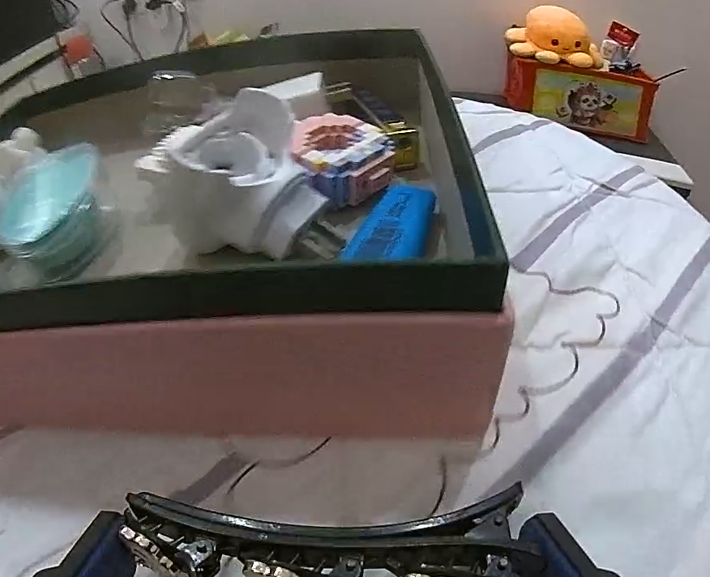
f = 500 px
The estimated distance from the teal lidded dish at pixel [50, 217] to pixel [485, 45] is 120.1 cm.
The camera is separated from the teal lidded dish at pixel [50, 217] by 18.3 cm.
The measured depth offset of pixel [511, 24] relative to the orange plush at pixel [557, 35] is 18.3 cm.
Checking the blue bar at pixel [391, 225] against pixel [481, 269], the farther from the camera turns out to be the blue bar at pixel [391, 225].
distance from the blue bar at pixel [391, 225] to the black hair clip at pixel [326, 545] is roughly 12.0 cm
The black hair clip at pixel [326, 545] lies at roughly 9.0 cm from the camera.
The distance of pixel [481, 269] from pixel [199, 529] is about 8.0 cm.
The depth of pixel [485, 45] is 112.8 cm.
